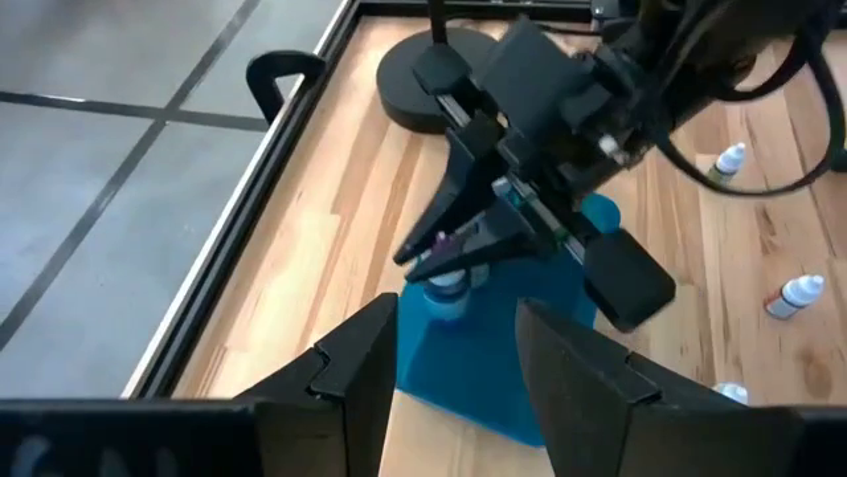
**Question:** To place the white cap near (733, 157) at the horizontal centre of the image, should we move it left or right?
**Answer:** left

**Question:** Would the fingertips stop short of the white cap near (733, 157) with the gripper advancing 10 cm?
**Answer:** yes

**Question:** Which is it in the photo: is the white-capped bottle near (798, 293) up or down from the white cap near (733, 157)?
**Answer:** down

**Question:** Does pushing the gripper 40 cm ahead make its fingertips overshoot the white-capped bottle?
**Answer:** yes

